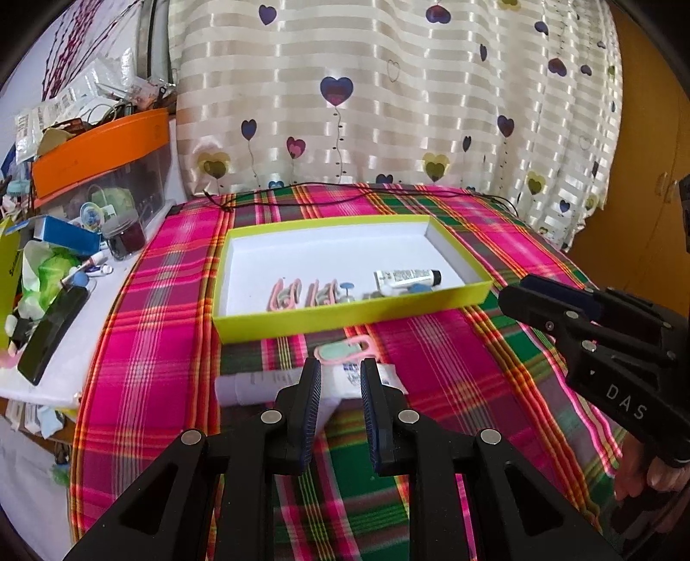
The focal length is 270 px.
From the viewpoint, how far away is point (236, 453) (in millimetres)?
57

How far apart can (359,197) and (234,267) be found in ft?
0.955

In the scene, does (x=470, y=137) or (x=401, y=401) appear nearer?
(x=401, y=401)

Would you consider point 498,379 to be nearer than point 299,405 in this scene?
No

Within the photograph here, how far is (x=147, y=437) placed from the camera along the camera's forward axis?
145mm

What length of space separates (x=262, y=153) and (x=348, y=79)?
0.777ft

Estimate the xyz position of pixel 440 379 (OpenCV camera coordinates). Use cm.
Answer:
(8.2, 7.0, 20.7)

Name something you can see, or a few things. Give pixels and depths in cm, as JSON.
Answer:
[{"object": "box", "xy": [354, 313], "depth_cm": 23.3}, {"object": "pink clip", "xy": [345, 351], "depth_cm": 19.9}]

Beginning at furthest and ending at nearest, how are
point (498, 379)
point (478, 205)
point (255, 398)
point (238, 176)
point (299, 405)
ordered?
point (478, 205) > point (238, 176) > point (498, 379) > point (255, 398) > point (299, 405)

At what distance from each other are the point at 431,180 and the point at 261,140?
0.415 meters

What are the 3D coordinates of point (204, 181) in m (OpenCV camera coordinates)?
(-0.281, -0.234, 0.453)

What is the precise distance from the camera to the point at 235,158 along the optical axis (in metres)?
0.457

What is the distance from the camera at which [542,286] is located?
130mm

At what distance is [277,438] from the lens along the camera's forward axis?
70 millimetres

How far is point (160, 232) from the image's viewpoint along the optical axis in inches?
14.75

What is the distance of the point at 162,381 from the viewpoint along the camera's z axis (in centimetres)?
18.4

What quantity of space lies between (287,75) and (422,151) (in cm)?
35.4

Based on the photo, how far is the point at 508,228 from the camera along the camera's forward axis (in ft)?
1.480
